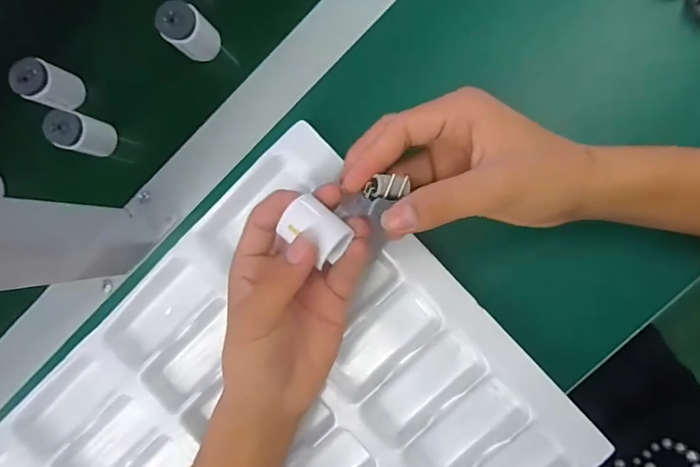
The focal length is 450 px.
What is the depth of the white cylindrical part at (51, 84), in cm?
34.7
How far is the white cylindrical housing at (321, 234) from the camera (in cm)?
26.5
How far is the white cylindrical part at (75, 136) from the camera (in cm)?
34.9
